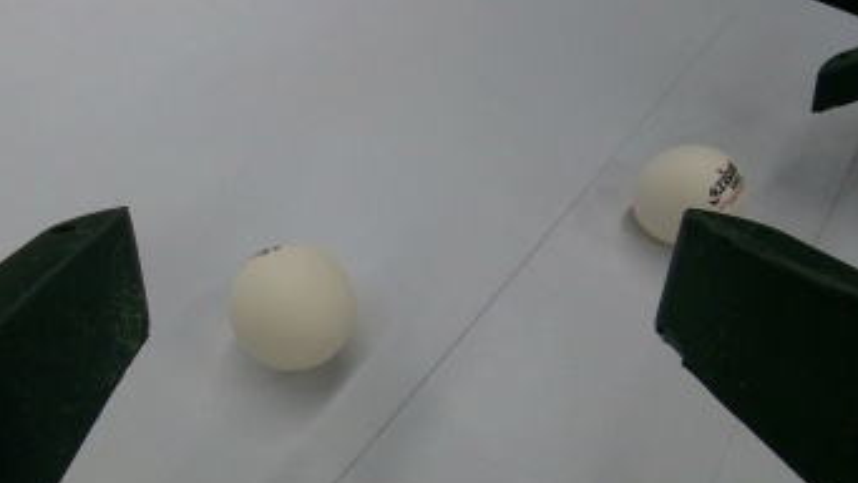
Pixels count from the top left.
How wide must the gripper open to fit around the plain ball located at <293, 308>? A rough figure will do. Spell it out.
thirty-eight millimetres
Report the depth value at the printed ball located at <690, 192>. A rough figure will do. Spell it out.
two hundred four millimetres
